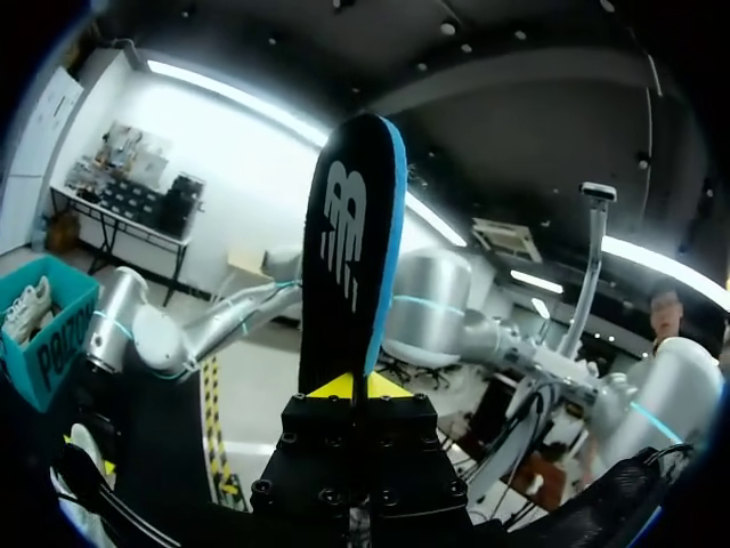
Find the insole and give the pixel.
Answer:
(348, 244)

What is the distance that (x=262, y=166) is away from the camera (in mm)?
2520

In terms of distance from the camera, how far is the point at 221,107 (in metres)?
2.00

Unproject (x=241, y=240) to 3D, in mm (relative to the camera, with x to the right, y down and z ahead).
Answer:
(-1505, -483, 2656)

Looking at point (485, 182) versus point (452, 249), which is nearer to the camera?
point (485, 182)

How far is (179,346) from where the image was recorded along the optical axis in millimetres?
315

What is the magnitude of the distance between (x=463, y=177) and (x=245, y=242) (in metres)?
3.34

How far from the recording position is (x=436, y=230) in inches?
170.61

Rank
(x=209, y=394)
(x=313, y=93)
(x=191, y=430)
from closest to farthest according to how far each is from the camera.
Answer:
(x=191, y=430)
(x=209, y=394)
(x=313, y=93)

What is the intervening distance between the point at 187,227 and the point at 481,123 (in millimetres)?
3494

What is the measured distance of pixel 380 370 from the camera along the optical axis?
10.646 ft

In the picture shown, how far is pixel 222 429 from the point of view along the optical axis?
1.12m

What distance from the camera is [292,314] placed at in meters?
3.37

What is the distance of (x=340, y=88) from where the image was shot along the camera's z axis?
239.7 centimetres

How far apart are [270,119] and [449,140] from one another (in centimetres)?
236.5

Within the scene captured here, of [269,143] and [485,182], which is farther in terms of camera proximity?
[485,182]

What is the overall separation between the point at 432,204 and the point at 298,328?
293.3 cm

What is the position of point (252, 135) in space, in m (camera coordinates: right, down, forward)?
(-1.360, -1.761, 2.327)
